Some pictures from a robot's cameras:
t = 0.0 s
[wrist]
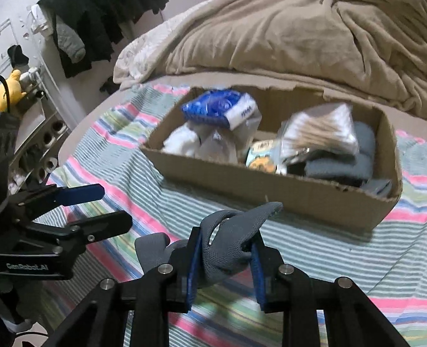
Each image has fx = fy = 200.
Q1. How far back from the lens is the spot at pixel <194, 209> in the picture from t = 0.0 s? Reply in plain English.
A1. The distance between the lens and the spot at pixel <194, 209> in the picture from t = 0.0 s is 21.2 centimeters.

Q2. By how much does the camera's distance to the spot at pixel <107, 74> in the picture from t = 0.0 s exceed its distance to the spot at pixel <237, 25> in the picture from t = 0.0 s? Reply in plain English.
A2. The range offset of the spot at pixel <107, 74> in the picture from t = 0.0 s beyond the spot at pixel <237, 25> in the picture from t = 0.0 s is 108.6 centimeters.

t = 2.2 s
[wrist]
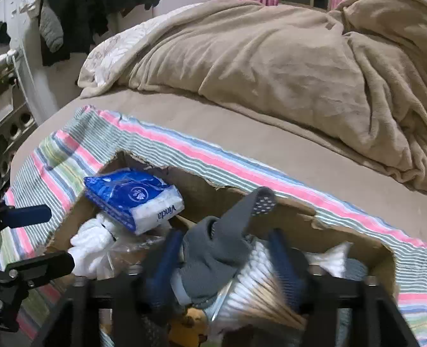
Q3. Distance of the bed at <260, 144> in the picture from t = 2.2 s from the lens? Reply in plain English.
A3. In camera coordinates, the bed at <260, 144> in the picture from t = 2.2 s has a depth of 31.4 centimeters.

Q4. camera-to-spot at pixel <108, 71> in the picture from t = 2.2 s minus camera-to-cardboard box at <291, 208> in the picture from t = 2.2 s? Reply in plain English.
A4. The extra depth of the spot at pixel <108, 71> in the picture from t = 2.2 s over the cardboard box at <291, 208> in the picture from t = 2.2 s is 36.1 centimeters.

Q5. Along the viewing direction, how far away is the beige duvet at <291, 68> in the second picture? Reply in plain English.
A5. The beige duvet at <291, 68> in the second picture appears at a camera distance of 27.8 centimeters.

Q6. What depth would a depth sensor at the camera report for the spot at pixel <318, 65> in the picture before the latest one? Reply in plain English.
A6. The picture puts the spot at pixel <318, 65> in the picture before the latest one at a depth of 34.2 centimeters.

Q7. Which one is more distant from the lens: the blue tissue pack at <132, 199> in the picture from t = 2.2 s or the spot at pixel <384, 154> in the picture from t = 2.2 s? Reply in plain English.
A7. In terms of distance to the camera, between the blue tissue pack at <132, 199> in the picture from t = 2.2 s and the spot at pixel <384, 154> in the picture from t = 2.2 s the larger belongs to the spot at pixel <384, 154> in the picture from t = 2.2 s.

